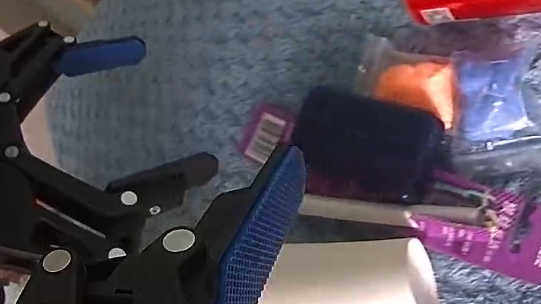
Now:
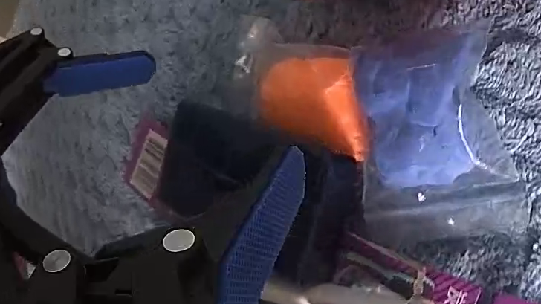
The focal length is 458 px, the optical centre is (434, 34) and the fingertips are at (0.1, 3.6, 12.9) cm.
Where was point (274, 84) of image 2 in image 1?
[391, 78]
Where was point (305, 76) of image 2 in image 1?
[414, 73]
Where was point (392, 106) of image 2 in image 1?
[479, 86]
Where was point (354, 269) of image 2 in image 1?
[440, 194]
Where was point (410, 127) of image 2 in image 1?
[490, 97]
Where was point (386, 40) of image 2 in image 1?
[474, 50]
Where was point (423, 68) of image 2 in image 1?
[499, 64]
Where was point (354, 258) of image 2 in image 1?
[440, 187]
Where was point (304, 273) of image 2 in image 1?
[407, 196]
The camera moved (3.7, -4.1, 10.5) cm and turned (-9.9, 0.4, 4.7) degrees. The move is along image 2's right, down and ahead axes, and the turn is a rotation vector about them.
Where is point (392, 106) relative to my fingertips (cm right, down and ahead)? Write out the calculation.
In image 1: (479, 86)
Lens distortion: small
With the camera's turn undone = (479, 86) rotated by (9.9, -0.4, -4.7) degrees = (476, 3)
Parallax in y = 3 - 106 = -103 px
Pixels from centre = 3 - 34 = -31 px
Depth = (focal length * move down - pixels from centre * move ahead) / parallax = (458 * (-4.1) - (-31) * 10.5) / (-103) = (-1877.8 - (-325.5)) / (-103) = -1552.3 / (-103) = 15.1 cm
Right of the camera = (x - centre x) * depth / focal length = (392 - 434) * 15.1 / 458 = -1.4 cm
Down from the camera = (y - centre y) * depth / focal length = (106 - 34) * 15.1 / 458 = 2.4 cm
Offset = (right, down, depth) - fingertips = (-1.4, 2.4, 15.1) - (0.1, 3.6, 12.9) = (-1.5, -1.2, 2.2) cm
Between the fingers? no
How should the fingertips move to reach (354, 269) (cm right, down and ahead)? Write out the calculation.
In image 1: (440, 194)
Lens distortion: too large to triangulate
Estimated depth ~ 14.2 cm
Right of the camera ~ -2.8 cm
Down from the camera ~ 8.1 cm
Offset = (right, down, depth) - fingertips = (-2.8, 8.1, 14.2) - (0.1, 3.6, 12.9) = (-2.9, 4.5, 1.3) cm
Between the fingers? no
